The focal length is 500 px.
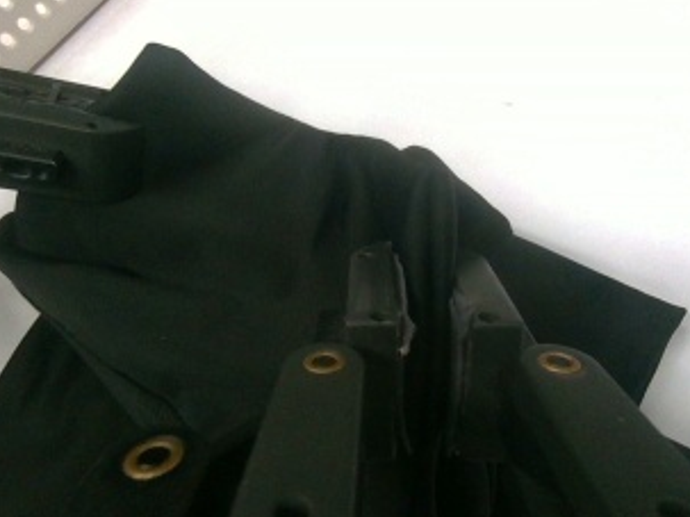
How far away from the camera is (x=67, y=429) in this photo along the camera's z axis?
0.558ft

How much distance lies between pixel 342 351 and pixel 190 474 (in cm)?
2.7

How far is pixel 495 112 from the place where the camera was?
7.89 inches

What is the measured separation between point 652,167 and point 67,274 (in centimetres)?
20.1

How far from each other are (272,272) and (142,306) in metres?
0.05

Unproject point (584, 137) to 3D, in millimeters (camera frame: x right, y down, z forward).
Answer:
(90, -45, 182)

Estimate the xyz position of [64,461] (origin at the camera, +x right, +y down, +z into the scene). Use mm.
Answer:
(-91, 66, 164)

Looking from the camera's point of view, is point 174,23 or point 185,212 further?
point 174,23

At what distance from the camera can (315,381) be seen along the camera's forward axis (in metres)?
0.07

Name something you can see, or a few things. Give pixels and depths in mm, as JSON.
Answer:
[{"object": "cloth", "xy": [224, 201], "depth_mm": 159}]

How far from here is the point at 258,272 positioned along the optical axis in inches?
6.06

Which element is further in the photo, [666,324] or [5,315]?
[5,315]

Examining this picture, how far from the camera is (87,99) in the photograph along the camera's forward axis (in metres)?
0.12

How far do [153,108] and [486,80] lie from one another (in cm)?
14.3

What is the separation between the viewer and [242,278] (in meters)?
0.16

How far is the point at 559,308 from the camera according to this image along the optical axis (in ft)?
0.43

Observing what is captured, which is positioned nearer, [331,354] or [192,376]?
[331,354]

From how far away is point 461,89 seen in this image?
0.21 meters
